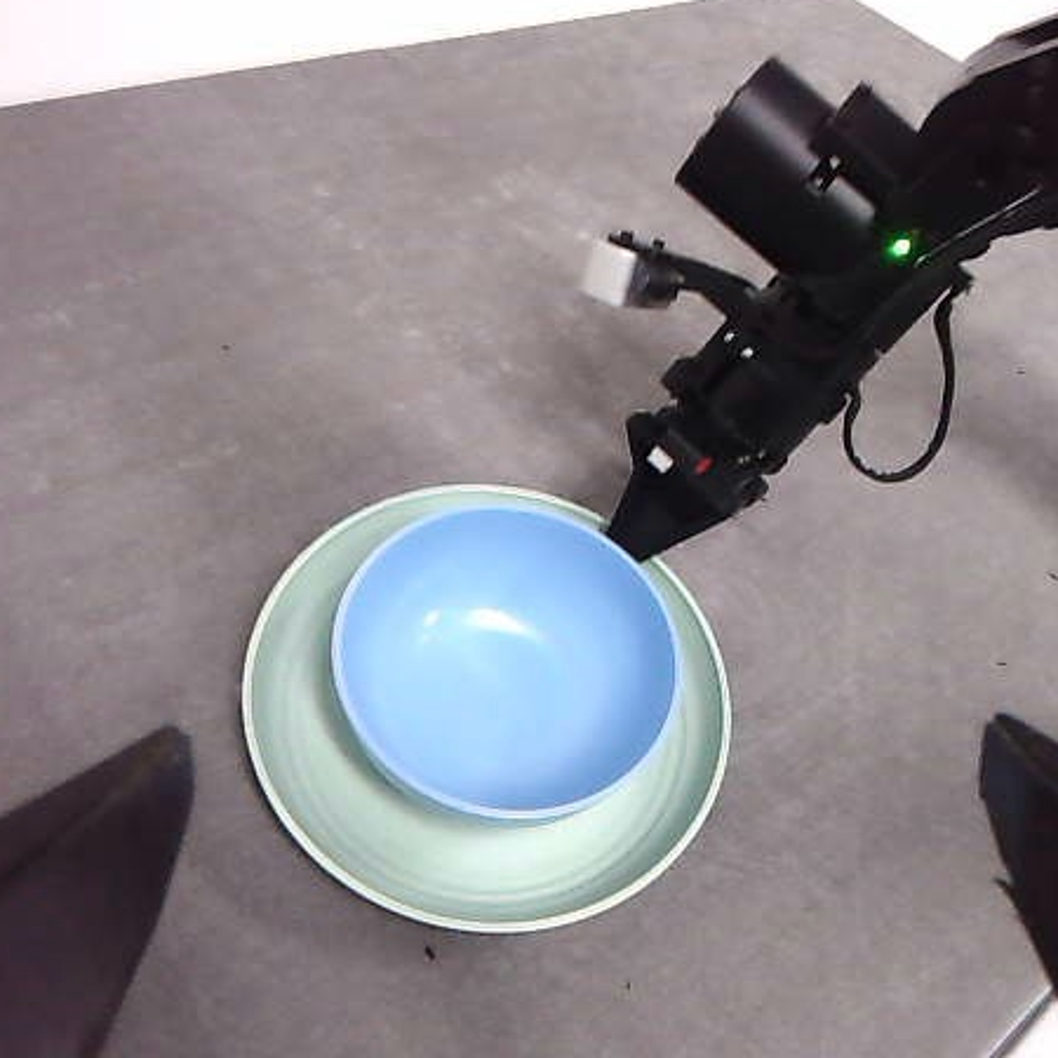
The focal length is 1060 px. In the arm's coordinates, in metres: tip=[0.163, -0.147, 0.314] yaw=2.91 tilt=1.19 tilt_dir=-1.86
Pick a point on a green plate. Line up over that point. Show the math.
Green plate: pixel (440, 868)
Where the gripper would land: below the picture
Offset right in the picture ≈ -0.017 m
Offset up in the picture ≈ 0.136 m
Picture right, in the arm's axes = (cos(yaw), sin(yaw)) = (cos(2.91), sin(2.91)) = (-0.973, 0.230)
Picture up, in the arm's axes = (-sin(yaw), cos(yaw)) = (-0.230, -0.973)
Move = offset right × picture right + offset up × picture up = -0.017 × (-0.973, 0.230) + 0.136 × (-0.230, -0.973) = (-0.015, -0.136) m
Goal = tip + move = (0.163, -0.147) + (-0.015, -0.136) = (0.148, -0.283) m
Length of the move = √((-0.015)² + (-0.136)²) = 0.137 m
Lined up before moving (within 0.02 m)? 0.137 ≥ 0.02, so no
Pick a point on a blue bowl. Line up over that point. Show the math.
Blue bowl: pixel (504, 645)
Where the gripper would land: below the picture
Offset right in the picture ≈ 0.001 m
Offset up in the picture ≈ 0.245 m
Picture right, in the arm's axes = (cos(yaw), sin(yaw)) = (cos(2.91), sin(2.91)) = (-0.973, 0.230)
Picture up, in the arm's axes = (-sin(yaw), cos(yaw)) = (-0.230, -0.973)
Move = offset right × picture right + offset up × picture up = 0.001 × (-0.973, 0.230) + 0.245 × (-0.230, -0.973) = (-0.057, -0.238) m
Goal = tip + move = (0.163, -0.147) + (-0.057, -0.238) = (0.106, -0.385) m
Length of the move = √((-0.057)² + (-0.238)²) = 0.245 m
Lined up before moving (within 0.02 m)? 0.245 ≥ 0.02, so no
